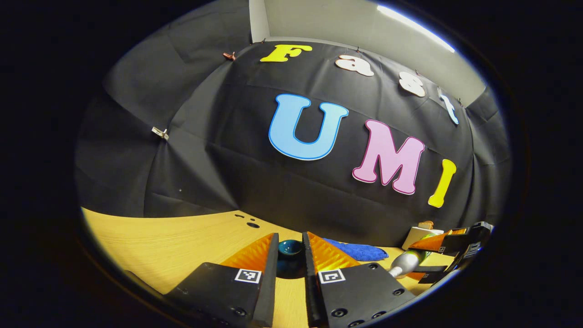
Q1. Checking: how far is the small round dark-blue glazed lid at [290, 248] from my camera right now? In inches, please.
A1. Its depth is about 4 in.

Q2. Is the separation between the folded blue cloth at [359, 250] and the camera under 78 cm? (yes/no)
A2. Yes

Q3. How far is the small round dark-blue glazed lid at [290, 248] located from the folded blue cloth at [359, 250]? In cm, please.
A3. 49 cm or so.

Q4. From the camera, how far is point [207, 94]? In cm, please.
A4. Its depth is about 55 cm.

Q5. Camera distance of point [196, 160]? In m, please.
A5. Its depth is about 0.56 m.

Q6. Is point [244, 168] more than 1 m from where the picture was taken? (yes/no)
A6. No

